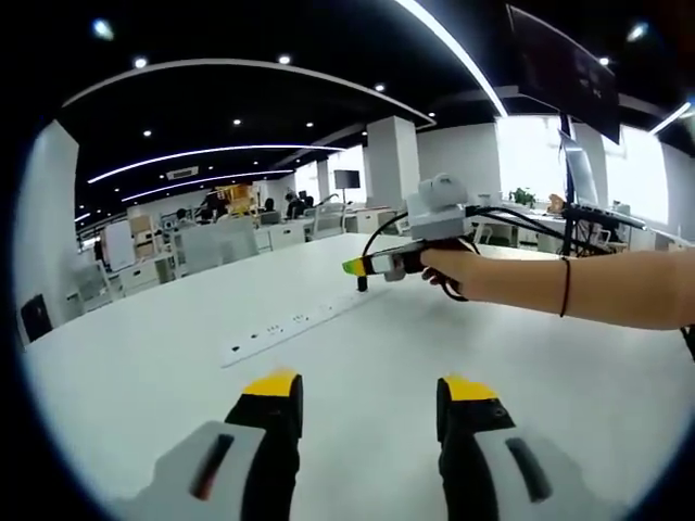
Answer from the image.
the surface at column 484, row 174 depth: 3.939 meters.
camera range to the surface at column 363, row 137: 4.994 meters.
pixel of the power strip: column 285, row 326
